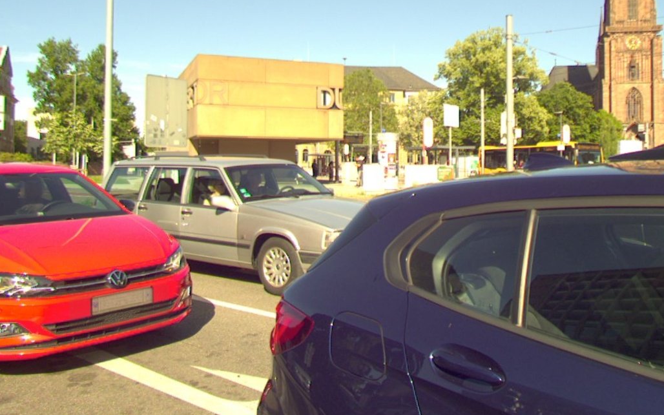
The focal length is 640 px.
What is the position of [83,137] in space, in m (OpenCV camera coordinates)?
(-18.60, -5.22, 49.30)

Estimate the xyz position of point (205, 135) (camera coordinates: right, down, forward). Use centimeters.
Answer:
(-735, -414, 3780)

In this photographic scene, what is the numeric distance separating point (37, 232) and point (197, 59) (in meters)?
34.2

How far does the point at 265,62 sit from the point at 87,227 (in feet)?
114

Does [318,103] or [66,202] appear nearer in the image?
[66,202]

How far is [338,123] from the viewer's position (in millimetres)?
40449

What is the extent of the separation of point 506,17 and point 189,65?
22.3 metres

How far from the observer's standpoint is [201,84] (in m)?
37.6

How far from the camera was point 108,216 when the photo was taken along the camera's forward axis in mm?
5536

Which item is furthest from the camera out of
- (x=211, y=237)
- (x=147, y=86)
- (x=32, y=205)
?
(x=147, y=86)

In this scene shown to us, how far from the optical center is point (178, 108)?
15337 millimetres

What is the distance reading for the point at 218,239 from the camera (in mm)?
7422

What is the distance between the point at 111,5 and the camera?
16314mm

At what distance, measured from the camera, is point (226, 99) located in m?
38.1

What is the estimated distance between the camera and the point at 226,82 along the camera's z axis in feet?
125

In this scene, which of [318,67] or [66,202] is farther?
[318,67]

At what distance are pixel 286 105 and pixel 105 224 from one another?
114ft

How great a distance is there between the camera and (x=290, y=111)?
39.4m

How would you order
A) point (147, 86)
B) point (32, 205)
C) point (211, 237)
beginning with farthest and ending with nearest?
point (147, 86) > point (211, 237) > point (32, 205)

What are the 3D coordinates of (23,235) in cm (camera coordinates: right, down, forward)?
(-219, 18, 476)

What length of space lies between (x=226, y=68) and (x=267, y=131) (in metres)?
4.38

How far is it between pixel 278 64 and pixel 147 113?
992 inches

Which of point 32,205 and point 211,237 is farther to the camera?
point 211,237
